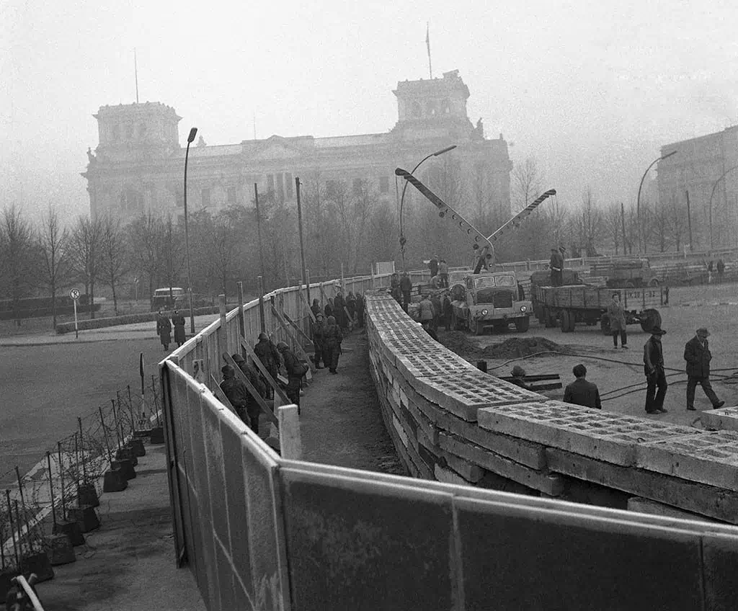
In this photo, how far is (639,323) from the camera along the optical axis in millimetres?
30766

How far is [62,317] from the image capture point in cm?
6656

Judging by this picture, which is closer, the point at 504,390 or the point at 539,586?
the point at 539,586

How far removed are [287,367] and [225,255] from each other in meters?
58.7

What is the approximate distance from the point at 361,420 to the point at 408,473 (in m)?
5.78

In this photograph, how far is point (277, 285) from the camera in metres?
72.7

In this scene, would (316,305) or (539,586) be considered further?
(316,305)

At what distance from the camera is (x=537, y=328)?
121ft

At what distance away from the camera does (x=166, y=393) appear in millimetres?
9305

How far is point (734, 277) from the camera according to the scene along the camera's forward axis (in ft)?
195

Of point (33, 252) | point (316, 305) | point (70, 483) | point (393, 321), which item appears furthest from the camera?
point (33, 252)

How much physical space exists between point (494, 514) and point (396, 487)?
1.43 feet

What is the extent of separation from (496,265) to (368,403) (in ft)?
82.3

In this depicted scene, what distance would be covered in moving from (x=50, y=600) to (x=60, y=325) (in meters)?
49.0

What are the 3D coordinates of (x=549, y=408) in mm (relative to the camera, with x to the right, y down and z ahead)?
(1478, 847, 8117)

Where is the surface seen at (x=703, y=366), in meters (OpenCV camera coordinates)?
(5.58, 1.02, 16.53)

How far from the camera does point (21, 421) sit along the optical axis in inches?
942

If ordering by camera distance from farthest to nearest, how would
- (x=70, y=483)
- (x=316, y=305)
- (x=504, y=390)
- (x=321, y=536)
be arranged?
1. (x=316, y=305)
2. (x=70, y=483)
3. (x=504, y=390)
4. (x=321, y=536)

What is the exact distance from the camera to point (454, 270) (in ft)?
224

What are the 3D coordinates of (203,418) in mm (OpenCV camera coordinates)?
(-1051, 717, 6301)

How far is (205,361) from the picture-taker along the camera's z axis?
13672mm

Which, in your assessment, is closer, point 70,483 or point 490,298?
point 70,483

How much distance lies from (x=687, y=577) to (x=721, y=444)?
3.92 metres
